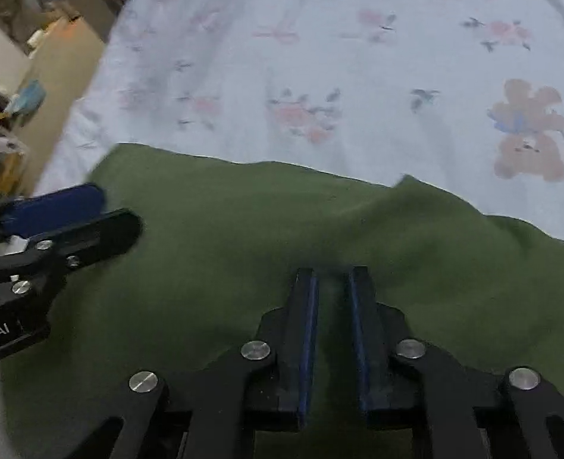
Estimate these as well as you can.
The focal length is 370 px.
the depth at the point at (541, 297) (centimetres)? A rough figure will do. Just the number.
10
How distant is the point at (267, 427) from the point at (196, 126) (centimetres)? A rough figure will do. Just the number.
24
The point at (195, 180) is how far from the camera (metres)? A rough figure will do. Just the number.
0.17
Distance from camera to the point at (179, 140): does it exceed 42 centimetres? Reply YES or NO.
NO
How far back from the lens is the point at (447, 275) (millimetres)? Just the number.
117
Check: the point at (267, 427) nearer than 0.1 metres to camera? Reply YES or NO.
YES
